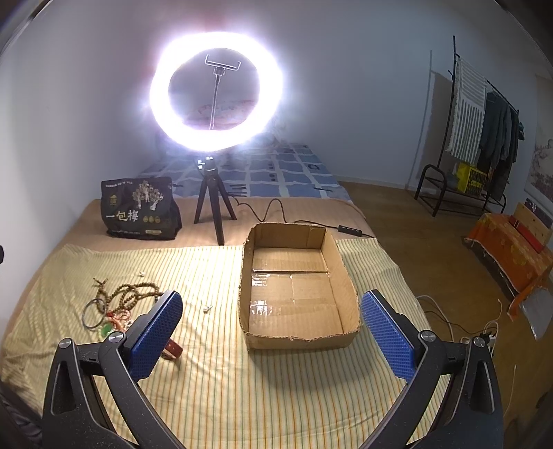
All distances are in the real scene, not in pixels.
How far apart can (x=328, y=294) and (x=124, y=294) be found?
39.7 cm

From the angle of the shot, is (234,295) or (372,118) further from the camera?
(372,118)

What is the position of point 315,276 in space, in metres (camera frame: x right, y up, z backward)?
(0.087, -0.094, -0.411)

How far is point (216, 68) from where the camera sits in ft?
1.033

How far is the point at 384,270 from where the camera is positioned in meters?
0.431

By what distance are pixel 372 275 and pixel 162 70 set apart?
0.603 m

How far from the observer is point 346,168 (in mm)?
1779

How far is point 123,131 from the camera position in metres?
0.738

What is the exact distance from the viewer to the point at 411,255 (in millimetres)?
1005

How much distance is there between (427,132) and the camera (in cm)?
150.3

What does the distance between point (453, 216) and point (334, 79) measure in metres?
1.609

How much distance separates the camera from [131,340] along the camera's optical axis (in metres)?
0.062

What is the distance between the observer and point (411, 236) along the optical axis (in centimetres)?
116.9

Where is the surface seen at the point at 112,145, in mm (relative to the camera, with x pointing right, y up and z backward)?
(-692, 364, -682)

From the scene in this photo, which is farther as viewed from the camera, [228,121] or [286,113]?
[286,113]

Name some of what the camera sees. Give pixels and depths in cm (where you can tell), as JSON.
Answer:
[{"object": "cable", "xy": [268, 208]}, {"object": "clothes rack", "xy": [484, 131]}, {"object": "necklace", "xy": [129, 292]}, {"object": "watch", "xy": [171, 349], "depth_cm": 24.7}, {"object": "cardboard box", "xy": [297, 286], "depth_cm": 38.7}]

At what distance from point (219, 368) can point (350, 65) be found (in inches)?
76.68

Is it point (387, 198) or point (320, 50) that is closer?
point (320, 50)
